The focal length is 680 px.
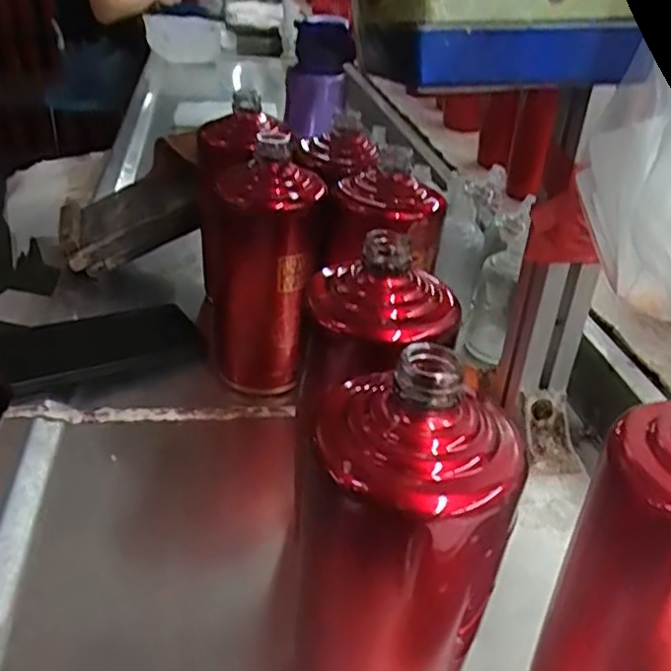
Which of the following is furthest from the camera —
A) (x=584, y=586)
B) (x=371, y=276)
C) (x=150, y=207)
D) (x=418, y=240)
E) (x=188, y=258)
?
(x=188, y=258)

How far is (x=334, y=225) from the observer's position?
0.489 m

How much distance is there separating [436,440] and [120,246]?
49.9 centimetres

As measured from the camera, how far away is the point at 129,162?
1.016 metres

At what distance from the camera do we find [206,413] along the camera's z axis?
1.716ft

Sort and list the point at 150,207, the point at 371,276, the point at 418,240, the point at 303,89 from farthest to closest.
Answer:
the point at 303,89, the point at 150,207, the point at 418,240, the point at 371,276

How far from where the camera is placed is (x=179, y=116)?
4.152 feet

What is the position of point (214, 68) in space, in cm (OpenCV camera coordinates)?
(-36.2, -79.9, 202.4)

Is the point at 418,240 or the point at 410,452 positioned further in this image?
the point at 418,240

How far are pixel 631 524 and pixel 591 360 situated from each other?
11.77 inches

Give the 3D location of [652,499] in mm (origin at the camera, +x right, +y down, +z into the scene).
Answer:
(121, 63, 258)

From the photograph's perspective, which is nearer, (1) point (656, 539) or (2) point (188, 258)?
(1) point (656, 539)

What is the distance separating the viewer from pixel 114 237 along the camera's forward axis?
2.189 feet

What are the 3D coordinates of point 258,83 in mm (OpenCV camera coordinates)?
(-230, -747, 2002)

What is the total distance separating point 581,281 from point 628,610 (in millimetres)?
260

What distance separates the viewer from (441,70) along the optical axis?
343mm

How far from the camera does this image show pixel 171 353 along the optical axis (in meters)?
0.553

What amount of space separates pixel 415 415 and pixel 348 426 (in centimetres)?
3.0

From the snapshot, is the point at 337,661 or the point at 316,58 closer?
the point at 337,661

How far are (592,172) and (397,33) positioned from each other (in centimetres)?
14.0

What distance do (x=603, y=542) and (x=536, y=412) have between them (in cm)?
25.2

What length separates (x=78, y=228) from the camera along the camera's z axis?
0.698 metres

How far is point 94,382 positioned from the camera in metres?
0.527
